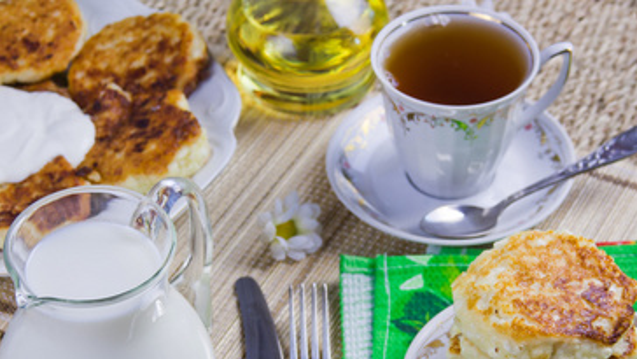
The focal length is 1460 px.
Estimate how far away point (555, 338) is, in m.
0.659
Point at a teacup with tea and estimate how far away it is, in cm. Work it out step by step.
Location: (459, 93)
Opposite edges: (429, 195), (483, 9)
Size in pixels = √((483 − 429)² + (195 − 9)²) = 194 px
Physical size ≈ 11.1 cm
Depth = focal length × physical size ÷ size in pixels = 1460 × 11.1 ÷ 194 = 83.5 cm
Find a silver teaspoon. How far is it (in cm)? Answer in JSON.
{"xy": [490, 214], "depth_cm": 83.6}
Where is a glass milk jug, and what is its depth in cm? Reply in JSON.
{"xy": [109, 326], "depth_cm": 65.6}
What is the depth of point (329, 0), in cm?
91.2
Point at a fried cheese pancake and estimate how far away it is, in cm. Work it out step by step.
Location: (545, 302)
Opposite edges: (454, 298), (632, 305)
Size in pixels = √((632 − 454)² + (305 − 298)²) = 178 px
Physical size ≈ 8.3 cm
Depth = focal length × physical size ÷ size in pixels = 1460 × 8.3 ÷ 178 = 68.1 cm
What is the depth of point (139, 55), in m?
0.911
